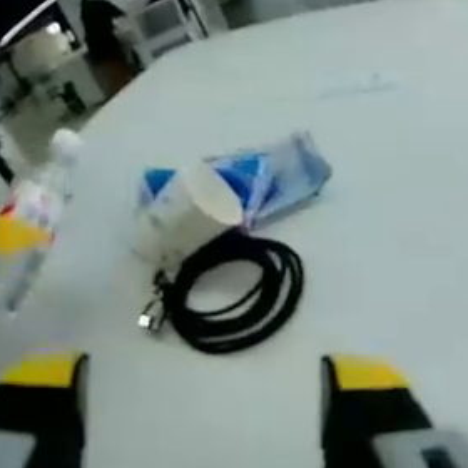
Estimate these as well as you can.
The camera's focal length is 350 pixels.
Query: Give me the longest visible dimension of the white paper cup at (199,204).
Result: around 95 mm
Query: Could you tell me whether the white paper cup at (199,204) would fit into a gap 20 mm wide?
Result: no
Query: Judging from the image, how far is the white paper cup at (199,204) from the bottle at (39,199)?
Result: around 136 mm
